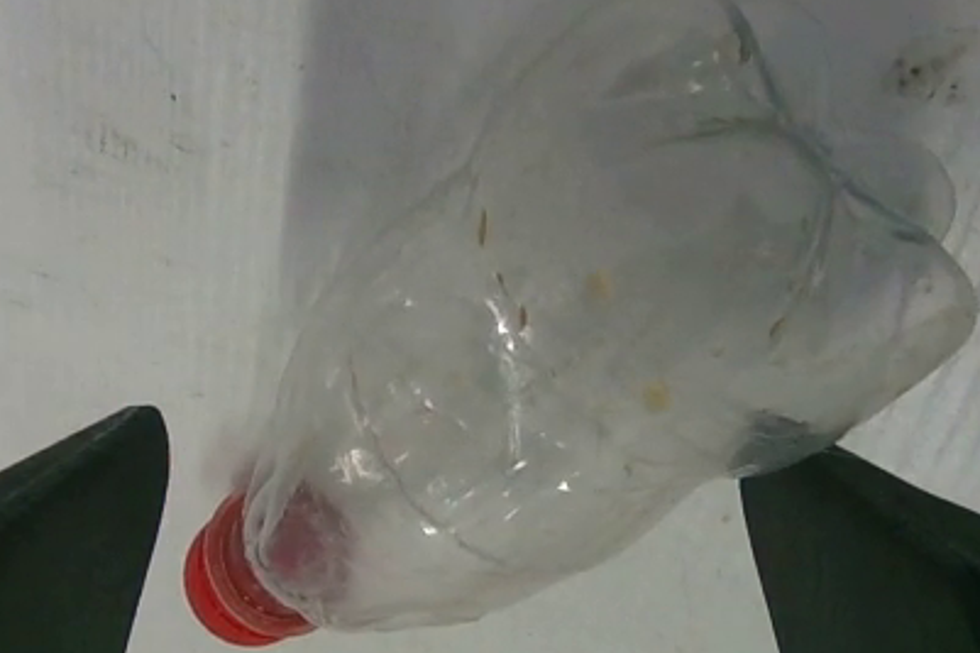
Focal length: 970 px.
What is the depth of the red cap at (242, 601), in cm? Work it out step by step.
Physical size ≈ 2.7 cm
Opposite edges: (203, 526), (266, 645)
Size in pixels = √((266 - 203)² + (645 - 526)²) = 135 px
Depth = focal length · physical size / size in pixels = 970 · 2.7 / 135 = 19.4 cm
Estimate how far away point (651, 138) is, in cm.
14.3
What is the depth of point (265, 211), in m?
0.18
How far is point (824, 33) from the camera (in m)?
0.14
